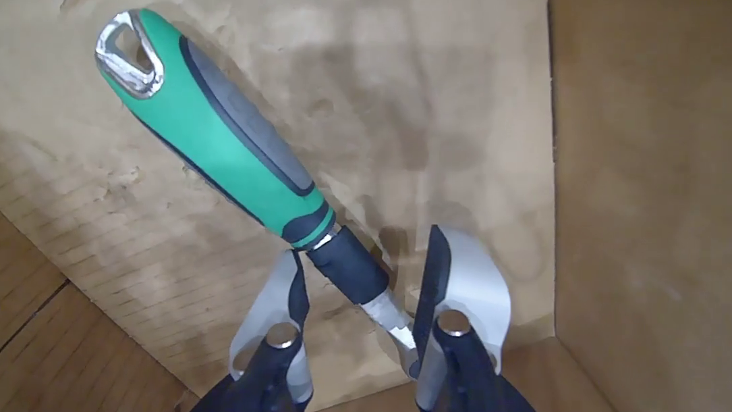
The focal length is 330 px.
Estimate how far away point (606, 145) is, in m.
0.112
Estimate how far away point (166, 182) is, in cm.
12.6
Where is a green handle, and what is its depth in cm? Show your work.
Position in the image: (196, 110)
Opposite edges: (154, 70), (327, 231)
Span in the image = √((327 - 154)² + (231 - 70)²) = 236 px
Real span ≈ 6.9 cm
Distance = focal length · real span / span in the image = 330 · 6.9 / 236 = 9.6 cm
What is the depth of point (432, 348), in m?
0.086
